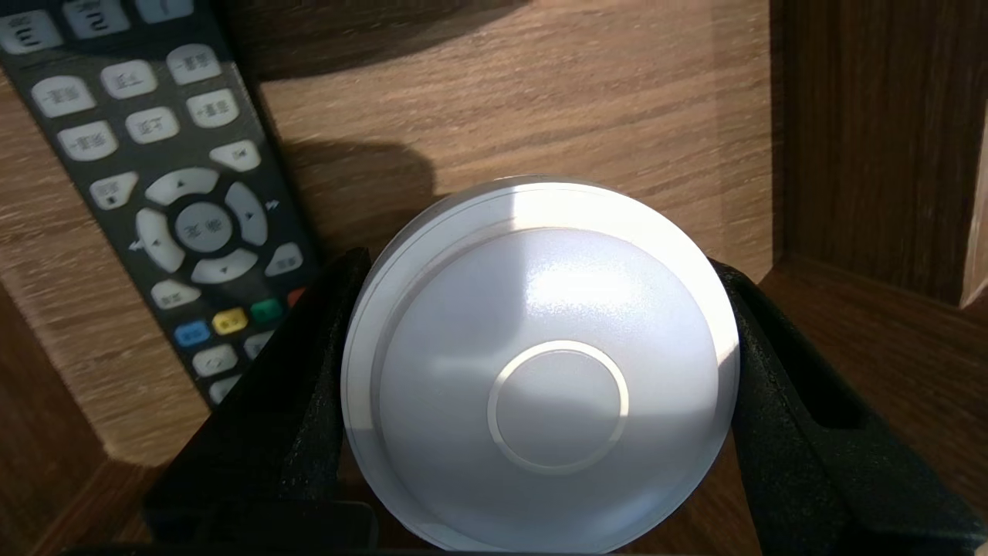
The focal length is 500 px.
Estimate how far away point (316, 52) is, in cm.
13.9
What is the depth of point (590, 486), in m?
0.091
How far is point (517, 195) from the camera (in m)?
0.084
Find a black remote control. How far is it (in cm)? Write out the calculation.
Location: (121, 68)
Edges: (93, 213), (257, 113)
Size in pixels = √((257 − 93)² + (213 − 113)²) = 192 px
Actual size ≈ 4.8 cm
Depth = focal length × actual size ÷ size in pixels = 500 × 4.8 ÷ 192 = 12.5 cm
